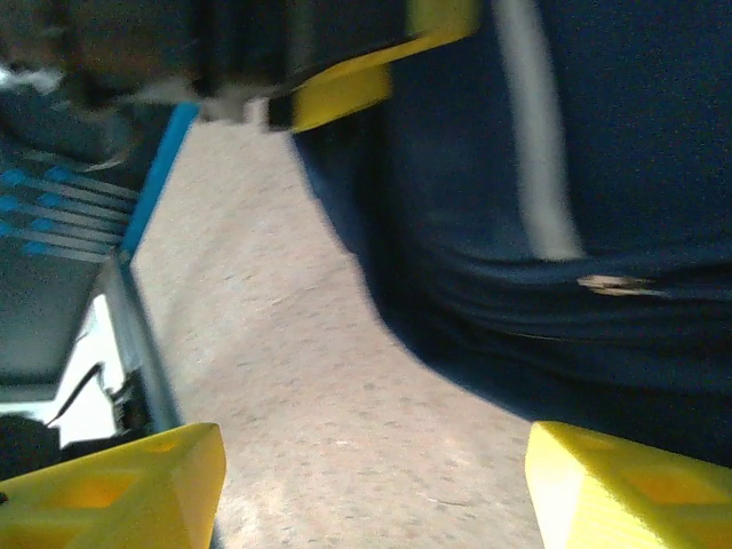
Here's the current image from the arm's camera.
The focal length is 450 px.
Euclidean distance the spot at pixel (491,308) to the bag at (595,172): 0.053 m
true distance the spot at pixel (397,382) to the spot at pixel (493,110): 0.147 m
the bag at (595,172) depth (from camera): 0.127 m
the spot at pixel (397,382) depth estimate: 0.242 m
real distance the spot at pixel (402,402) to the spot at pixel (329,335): 0.069 m
